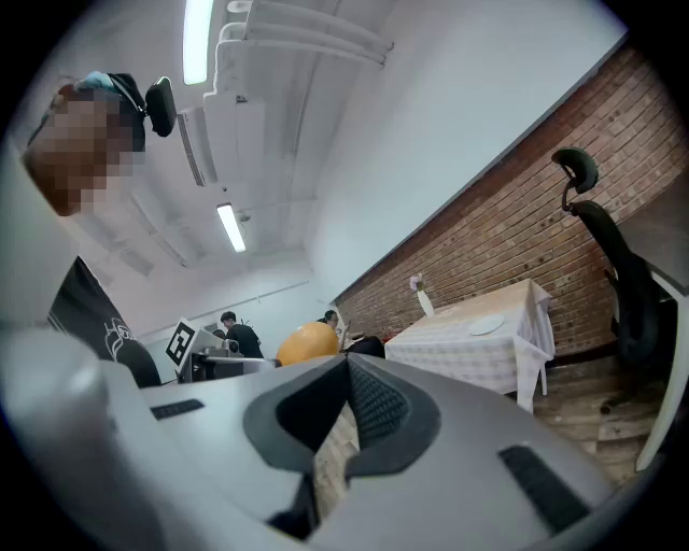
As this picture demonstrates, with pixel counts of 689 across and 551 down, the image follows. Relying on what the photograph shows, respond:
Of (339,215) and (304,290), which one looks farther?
(304,290)

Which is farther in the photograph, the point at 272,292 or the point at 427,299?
the point at 272,292

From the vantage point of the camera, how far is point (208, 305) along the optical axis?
301.2cm

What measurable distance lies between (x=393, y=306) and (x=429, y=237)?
1.036 meters

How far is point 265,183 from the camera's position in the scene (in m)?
2.154

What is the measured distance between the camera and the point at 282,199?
258.3 centimetres

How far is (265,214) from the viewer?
274.8cm

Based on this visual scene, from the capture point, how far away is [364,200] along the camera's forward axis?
1.716 metres

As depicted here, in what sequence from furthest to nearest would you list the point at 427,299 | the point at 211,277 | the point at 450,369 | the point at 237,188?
the point at 211,277 → the point at 237,188 → the point at 427,299 → the point at 450,369

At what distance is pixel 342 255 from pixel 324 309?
5.842ft

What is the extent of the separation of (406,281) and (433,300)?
1.208 ft

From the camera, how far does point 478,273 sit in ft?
3.387

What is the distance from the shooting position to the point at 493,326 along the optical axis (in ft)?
1.552

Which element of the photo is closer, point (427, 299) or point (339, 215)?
point (427, 299)

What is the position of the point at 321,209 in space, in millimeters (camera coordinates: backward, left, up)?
(-2699, 430, 1155)

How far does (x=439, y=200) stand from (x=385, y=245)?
725 millimetres

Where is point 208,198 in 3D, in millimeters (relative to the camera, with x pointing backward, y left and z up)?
(-2019, 2230, 1248)

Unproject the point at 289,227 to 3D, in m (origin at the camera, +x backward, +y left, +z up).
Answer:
(-3.343, 1.236, 1.040)

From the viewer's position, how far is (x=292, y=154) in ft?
6.181

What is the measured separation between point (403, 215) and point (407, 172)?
1.206ft

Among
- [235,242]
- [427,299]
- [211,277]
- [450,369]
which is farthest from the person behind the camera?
[211,277]

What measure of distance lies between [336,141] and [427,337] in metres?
2.373

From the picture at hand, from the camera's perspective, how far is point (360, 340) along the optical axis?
91.58 inches
